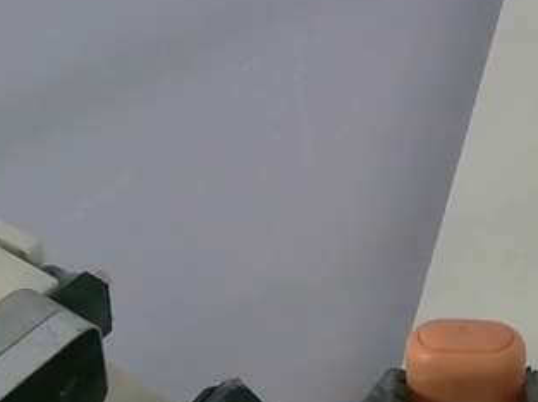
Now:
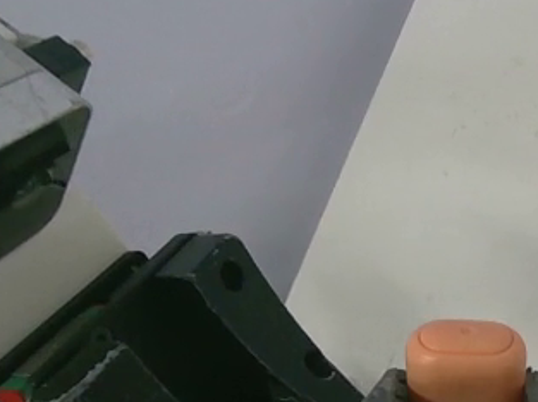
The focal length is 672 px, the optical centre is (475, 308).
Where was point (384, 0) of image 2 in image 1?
[434, 159]
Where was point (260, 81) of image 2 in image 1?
[338, 246]
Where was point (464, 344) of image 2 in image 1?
moved
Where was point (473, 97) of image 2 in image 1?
[519, 228]
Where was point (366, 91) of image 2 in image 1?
[430, 238]
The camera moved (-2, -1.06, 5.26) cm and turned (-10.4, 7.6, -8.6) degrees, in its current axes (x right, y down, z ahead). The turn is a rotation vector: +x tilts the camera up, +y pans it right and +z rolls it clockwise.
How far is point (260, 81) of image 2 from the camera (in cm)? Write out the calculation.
In image 1: (338, 246)
Lens distortion: small
Corrected for the turn = (338, 246) rotated by (10.4, -7.6, 8.6) degrees = (256, 86)
Parallax in y = 86 - 81 = 5 px, too small to triangulate
Depth by eye ≈ 67.9 cm
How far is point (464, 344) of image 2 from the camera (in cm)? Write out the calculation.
In image 1: it moved, so can't triangulate
Depth by eye ≈ 13.0 cm
